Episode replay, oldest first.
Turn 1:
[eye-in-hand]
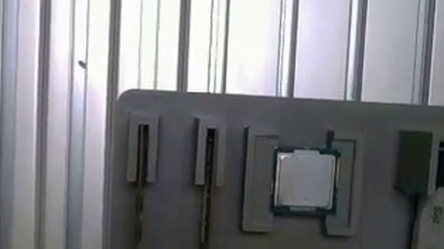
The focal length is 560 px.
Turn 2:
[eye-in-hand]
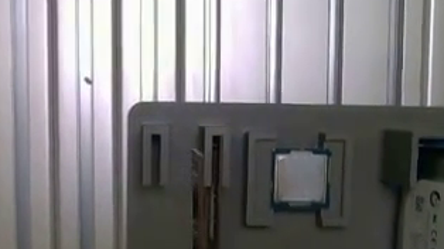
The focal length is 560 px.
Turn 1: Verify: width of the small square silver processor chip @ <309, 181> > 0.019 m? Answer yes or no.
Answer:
yes
